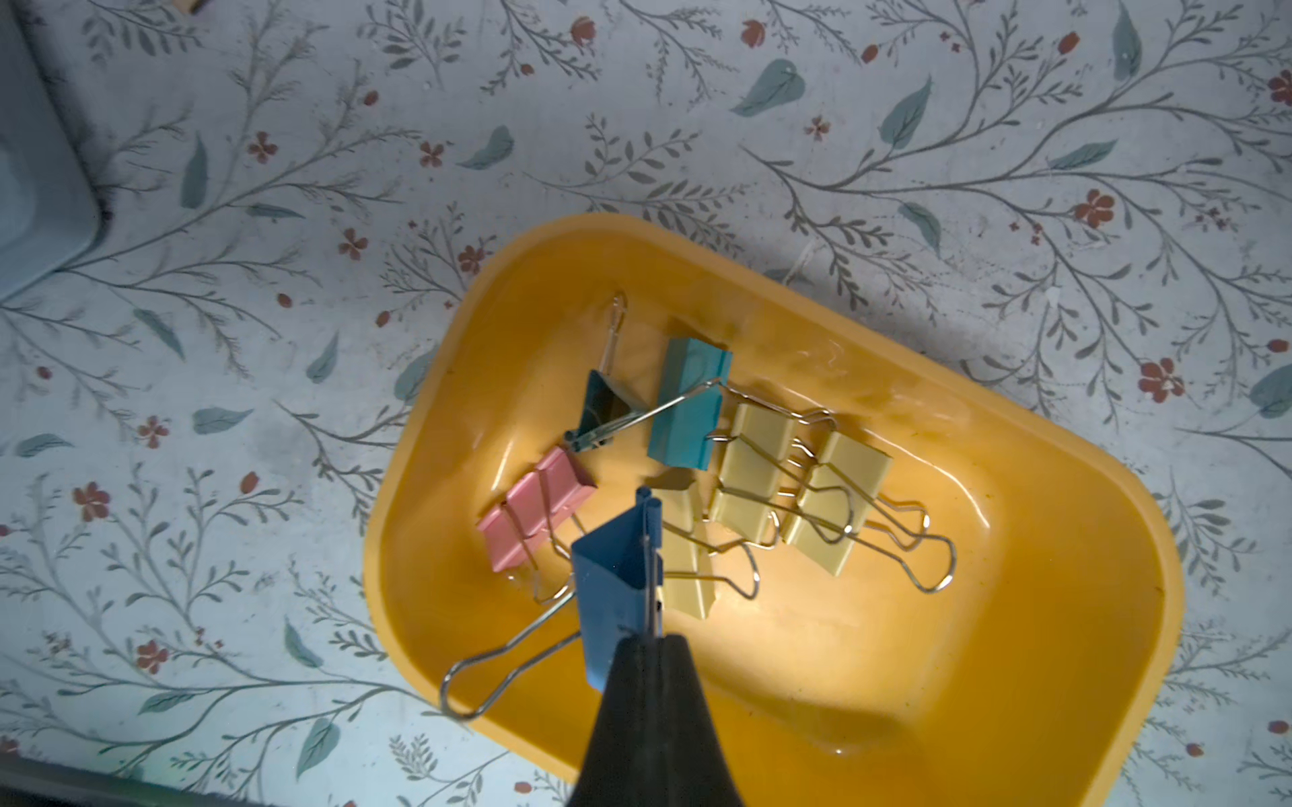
Operator: How long is the pink clip at 558,485 from one end to the other, in cm? Round it.
Robot: 5 cm
Operator: i wonder if the pink clip at 558,485 is wider than 1 cm
Yes or no?
Robot: yes
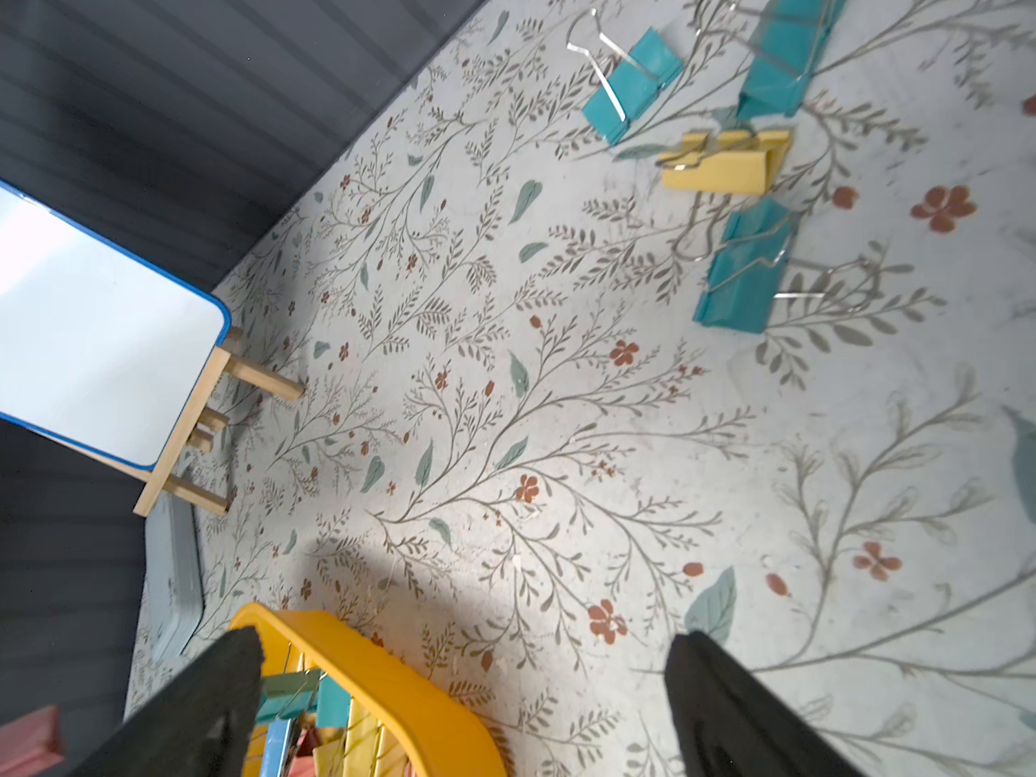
Operator: How long is the yellow clip at 733,164 from one end to the other, in cm? Round it.
Robot: 5 cm
